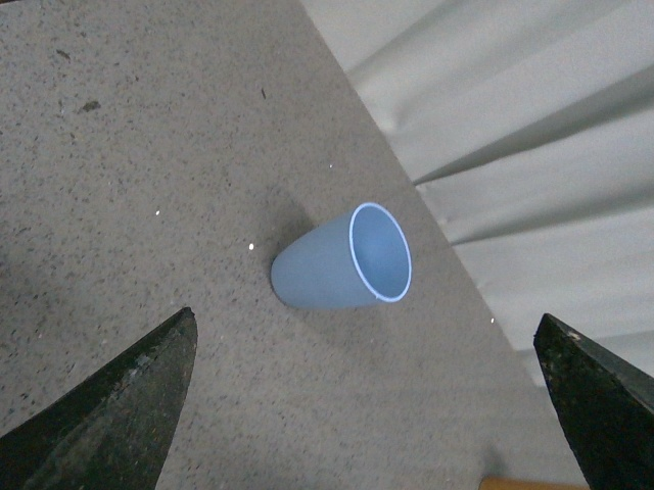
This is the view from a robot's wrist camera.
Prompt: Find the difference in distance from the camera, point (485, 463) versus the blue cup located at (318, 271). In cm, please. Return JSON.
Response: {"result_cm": 25.1}

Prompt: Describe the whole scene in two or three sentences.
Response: A plain blue cup lies on its side on a speckled grey-brown surface. Pale, folded fabric hangs along the right side, and two dark gripper fingers reach in from the lower corners. A bit of something orange shows at the bottom edge near the right.

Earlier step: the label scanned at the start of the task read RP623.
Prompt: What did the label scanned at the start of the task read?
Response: It read RP623.

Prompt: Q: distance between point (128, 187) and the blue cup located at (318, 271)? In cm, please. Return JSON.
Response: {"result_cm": 14.9}

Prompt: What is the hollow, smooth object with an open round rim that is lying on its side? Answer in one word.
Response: Cup

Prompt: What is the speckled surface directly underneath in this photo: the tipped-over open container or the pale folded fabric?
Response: The speckled surface is directly under the tipped-over open container.

